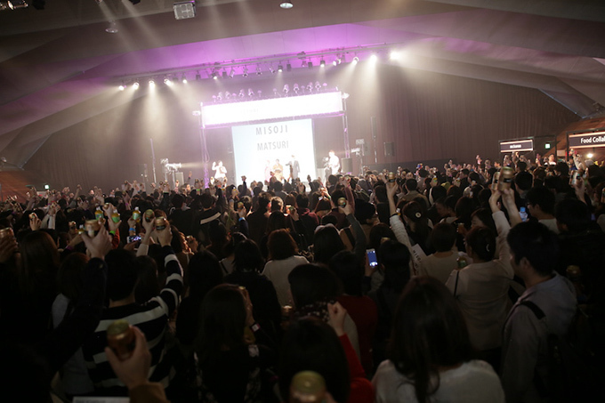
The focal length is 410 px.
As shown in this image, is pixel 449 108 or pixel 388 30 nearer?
pixel 388 30

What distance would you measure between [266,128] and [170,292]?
15853 mm

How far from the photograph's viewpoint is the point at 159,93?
2020 centimetres

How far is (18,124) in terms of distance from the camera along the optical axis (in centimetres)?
1366

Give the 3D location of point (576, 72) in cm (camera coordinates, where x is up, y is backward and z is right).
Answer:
(361, -1143, 765)

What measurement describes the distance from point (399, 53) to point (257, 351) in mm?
15308

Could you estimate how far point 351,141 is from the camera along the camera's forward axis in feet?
66.1

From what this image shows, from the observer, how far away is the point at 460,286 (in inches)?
96.3

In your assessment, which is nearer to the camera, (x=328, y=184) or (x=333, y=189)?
(x=333, y=189)

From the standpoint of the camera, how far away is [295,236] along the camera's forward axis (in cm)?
484

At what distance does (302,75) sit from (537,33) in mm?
11880

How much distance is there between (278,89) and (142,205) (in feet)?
49.3

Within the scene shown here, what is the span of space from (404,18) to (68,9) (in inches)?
308

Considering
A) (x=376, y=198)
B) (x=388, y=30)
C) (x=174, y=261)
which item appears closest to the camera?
(x=174, y=261)

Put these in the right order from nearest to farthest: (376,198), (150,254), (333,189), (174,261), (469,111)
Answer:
(174,261) < (150,254) < (376,198) < (333,189) < (469,111)

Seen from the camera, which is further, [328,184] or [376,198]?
[328,184]

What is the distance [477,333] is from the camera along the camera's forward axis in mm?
2482

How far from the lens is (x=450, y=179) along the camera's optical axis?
330 inches

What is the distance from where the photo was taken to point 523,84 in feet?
52.1

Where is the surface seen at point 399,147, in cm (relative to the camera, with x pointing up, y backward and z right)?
(266, -2000, 477)

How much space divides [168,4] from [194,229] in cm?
597

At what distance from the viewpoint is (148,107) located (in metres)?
20.3

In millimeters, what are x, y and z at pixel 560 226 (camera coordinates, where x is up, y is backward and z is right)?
(-178, -2918, 1845)
